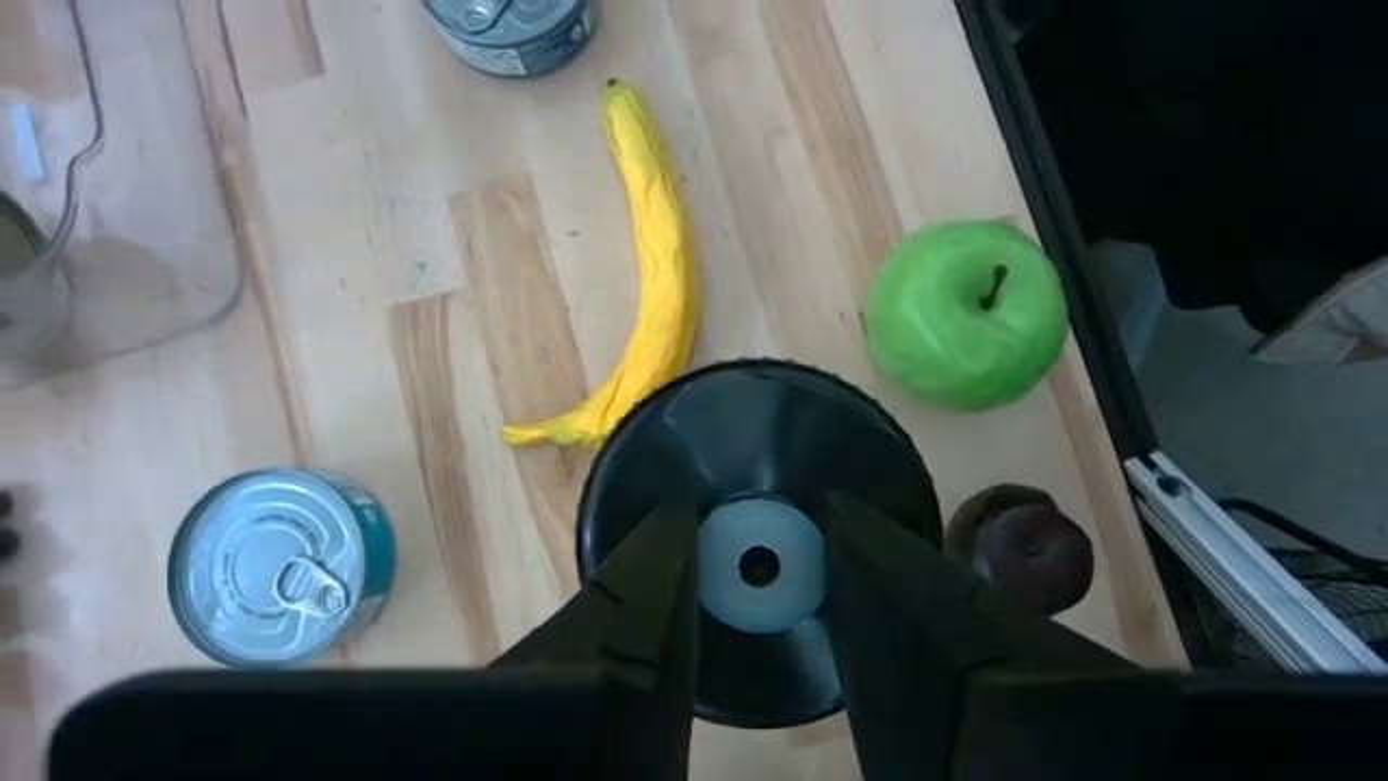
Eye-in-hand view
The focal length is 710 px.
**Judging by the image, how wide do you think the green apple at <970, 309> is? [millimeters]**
77 millimeters.

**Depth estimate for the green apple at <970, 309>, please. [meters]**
0.268 meters.

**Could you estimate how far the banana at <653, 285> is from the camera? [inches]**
12.0 inches.

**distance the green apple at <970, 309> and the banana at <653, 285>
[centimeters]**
13.0 centimeters.

